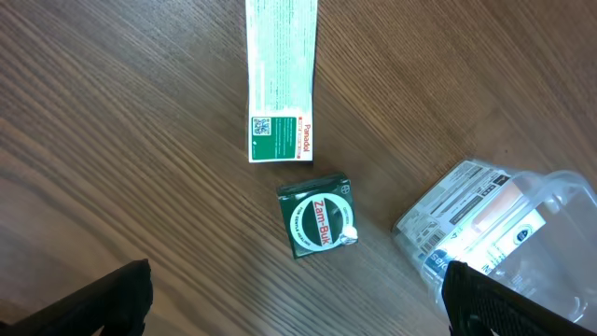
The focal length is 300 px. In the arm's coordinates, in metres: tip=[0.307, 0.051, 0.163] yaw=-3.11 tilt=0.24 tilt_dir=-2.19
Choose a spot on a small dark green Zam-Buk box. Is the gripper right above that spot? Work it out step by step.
Small dark green Zam-Buk box: pixel (315, 201)
Spot straight below the gripper: (270, 162)
Error right in the picture ~ 0.037 m
Error up in the picture ~ -0.034 m
Picture right, in the arm's axes = (cos(yaw), sin(yaw)) = (cos(-3.11), sin(-3.11)) = (-1.000, -0.032)
Picture up, in the arm's axes = (-sin(yaw), cos(yaw)) = (0.032, -1.000)
Move = error right * picture right + error up * picture up = 0.037 * (-1.000, -0.032) + (-0.034) * (0.032, -1.000) = (-0.038, 0.033) m
Goal = tip + move = (0.307, 0.051) + (-0.038, 0.033) = (0.269, 0.084) m
Length of the move = sqrt((-0.038)**2 + 0.033**2) = 0.050 m
Lined up (within 0.02 m)? 0.050 >= 0.02, so no
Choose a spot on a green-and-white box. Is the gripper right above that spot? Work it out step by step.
Green-and-white box: pixel (281, 19)
Spot straight below the gripper: (270, 162)
Error right in the picture ~ 0.008 m
Error up in the picture ~ 0.104 m
Picture right, in the arm's axes = (cos(yaw), sin(yaw)) = (cos(-3.11), sin(-3.11)) = (-1.000, -0.032)
Picture up, in the arm's axes = (-sin(yaw), cos(yaw)) = (0.032, -1.000)
Move = error right * picture right + error up * picture up = 0.008 * (-1.000, -0.032) + 0.104 * (0.032, -1.000) = (-0.005, -0.104) m
Goal = tip + move = (0.307, 0.051) + (-0.005, -0.104) = (0.302, -0.053) m
Length of the move = sqrt((-0.005)**2 + (-0.104)**2) = 0.104 m
Lined up (within 0.02 m)? 0.104 >= 0.02, so no
